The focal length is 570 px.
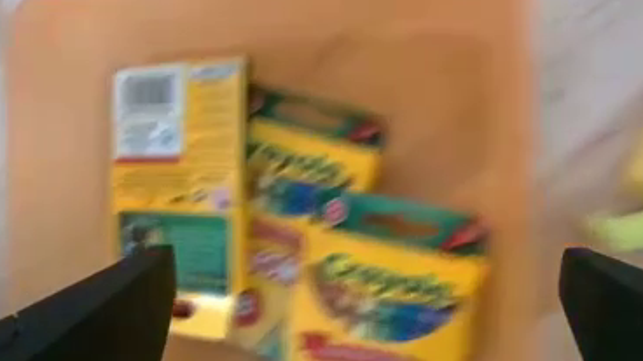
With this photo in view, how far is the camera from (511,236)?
229 millimetres

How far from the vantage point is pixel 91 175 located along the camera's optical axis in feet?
0.897

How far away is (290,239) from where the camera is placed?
23.4 centimetres

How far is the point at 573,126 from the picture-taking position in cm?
22.4

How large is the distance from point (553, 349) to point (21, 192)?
25.7cm

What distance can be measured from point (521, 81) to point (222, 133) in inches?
4.84

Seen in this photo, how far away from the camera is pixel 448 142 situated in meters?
0.235

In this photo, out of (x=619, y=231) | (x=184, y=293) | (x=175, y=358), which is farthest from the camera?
(x=175, y=358)

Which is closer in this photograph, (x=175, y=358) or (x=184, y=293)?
(x=184, y=293)

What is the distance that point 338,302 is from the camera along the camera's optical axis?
0.223m

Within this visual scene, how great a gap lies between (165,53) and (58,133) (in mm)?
69

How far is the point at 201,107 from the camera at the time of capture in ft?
0.772

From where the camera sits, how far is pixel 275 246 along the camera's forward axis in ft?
0.778

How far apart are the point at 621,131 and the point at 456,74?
0.220ft

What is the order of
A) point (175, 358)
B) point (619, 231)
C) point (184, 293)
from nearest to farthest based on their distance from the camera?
point (619, 231), point (184, 293), point (175, 358)

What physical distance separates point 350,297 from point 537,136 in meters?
0.098

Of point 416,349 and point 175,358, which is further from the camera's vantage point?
point 175,358

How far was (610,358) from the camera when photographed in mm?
92

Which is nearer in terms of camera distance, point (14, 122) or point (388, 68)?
point (388, 68)

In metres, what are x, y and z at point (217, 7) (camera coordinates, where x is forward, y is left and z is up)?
(0.259, 0.048, 0.080)

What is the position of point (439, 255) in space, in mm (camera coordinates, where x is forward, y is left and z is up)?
(221, -46, -29)

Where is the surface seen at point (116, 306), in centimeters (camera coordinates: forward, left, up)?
(8.3, 3.0, -1.8)

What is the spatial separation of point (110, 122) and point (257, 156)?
7.1 centimetres
